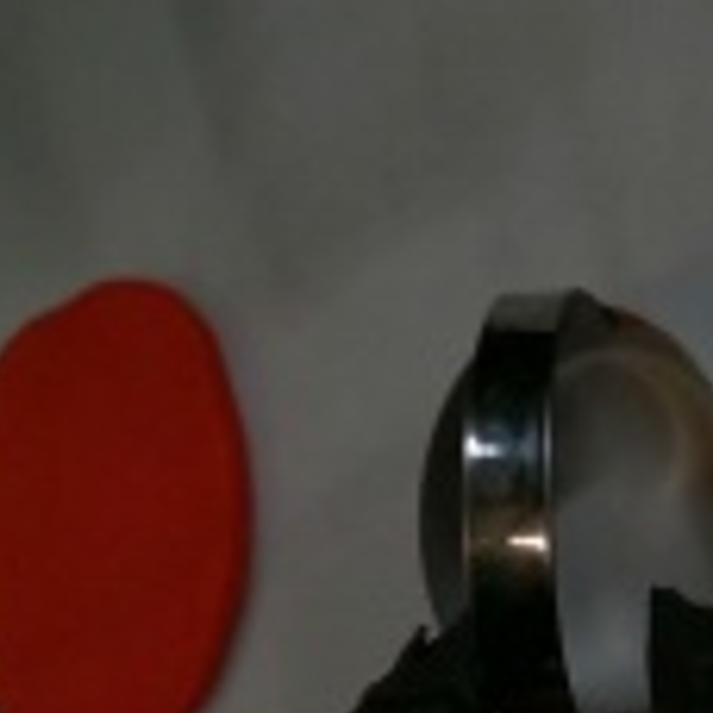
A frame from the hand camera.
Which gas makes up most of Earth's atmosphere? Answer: Nitrogen makes up most of Earth's atmosphere.
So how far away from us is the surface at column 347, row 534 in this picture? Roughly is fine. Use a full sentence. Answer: The camera sees the surface at column 347, row 534 at a depth of 0.20 m.
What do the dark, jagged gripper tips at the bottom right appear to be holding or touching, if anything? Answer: They appear to be holding a shiny, curved metal band.
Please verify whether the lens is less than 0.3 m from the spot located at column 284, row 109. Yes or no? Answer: Yes
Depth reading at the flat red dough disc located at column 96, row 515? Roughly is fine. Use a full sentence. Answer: In camera coordinates, the flat red dough disc located at column 96, row 515 has a depth of 0.22 m.
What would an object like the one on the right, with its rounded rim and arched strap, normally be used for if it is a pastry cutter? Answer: It would be used to press shapes out of rolled dough.
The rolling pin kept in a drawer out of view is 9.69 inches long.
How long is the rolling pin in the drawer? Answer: 9.69 inches
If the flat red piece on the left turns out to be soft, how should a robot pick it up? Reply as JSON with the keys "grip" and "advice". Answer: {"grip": "gentle", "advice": "Slide something thin underneath and lift it with even support so it does not stretch or dent."}
